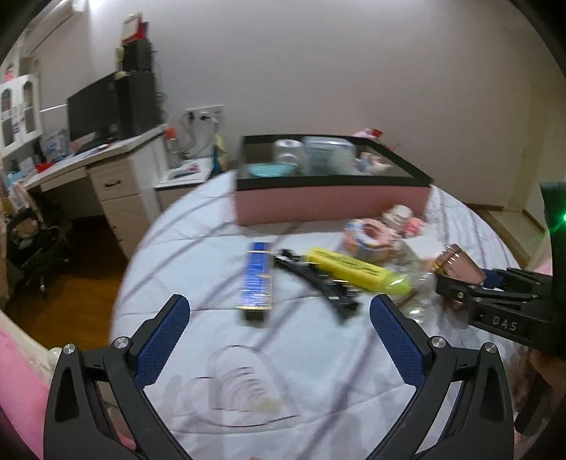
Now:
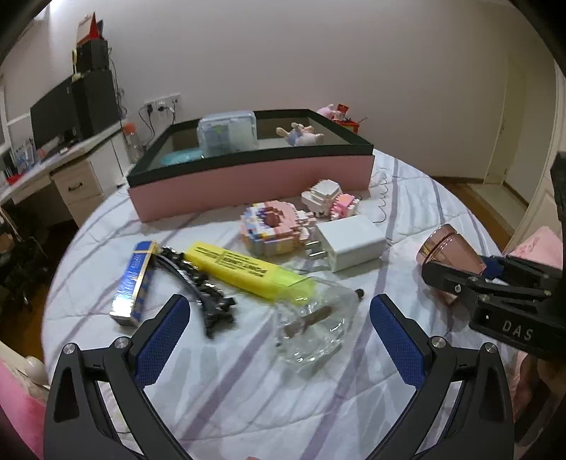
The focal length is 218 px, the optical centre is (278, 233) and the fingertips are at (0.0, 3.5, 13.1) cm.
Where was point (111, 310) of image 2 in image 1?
[240, 305]
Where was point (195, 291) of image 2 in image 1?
[323, 286]
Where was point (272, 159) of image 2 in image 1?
[361, 183]
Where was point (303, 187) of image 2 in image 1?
[379, 209]
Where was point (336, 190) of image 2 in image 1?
[410, 214]
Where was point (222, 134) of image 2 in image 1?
[327, 157]
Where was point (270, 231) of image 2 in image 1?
[375, 241]
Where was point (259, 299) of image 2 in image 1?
[370, 293]
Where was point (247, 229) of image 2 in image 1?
[355, 239]
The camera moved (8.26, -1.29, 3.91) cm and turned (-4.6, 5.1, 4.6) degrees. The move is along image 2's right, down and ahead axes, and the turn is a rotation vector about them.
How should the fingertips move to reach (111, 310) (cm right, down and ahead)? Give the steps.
In image 1: (240, 305)
Lens distortion: too large to triangulate
Estimated depth ~ 11.6 cm
Right of the camera ~ -12.0 cm
Down from the camera ~ 5.6 cm
Offset = (right, down, depth) - fingertips = (-12.0, 5.6, 11.6) - (0.0, 3.5, 13.1) = (-12.0, 2.1, -1.5) cm
Between the fingers? no
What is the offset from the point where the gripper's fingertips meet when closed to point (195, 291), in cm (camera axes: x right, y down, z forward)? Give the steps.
In image 1: (323, 286)
Lens distortion: too large to triangulate
Estimated depth ~ 13.9 cm
Right of the camera ~ -5.7 cm
Down from the camera ~ 4.0 cm
Offset = (right, down, depth) - fingertips = (-5.7, 4.0, 13.9) - (0.0, 3.5, 13.1) = (-5.7, 0.5, 0.8) cm
Between the fingers? no
